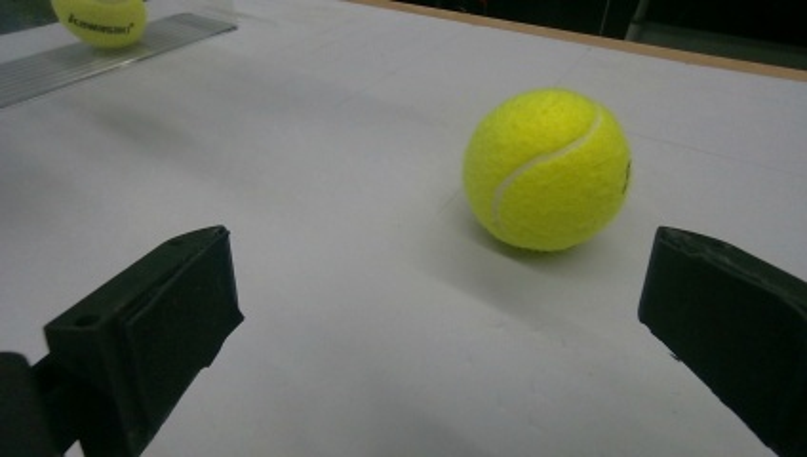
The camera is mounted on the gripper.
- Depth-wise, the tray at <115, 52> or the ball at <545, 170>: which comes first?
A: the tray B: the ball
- B
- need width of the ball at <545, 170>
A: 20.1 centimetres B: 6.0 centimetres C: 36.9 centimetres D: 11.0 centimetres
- B
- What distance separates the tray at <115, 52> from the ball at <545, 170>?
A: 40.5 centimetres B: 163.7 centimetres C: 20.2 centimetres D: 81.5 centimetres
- A
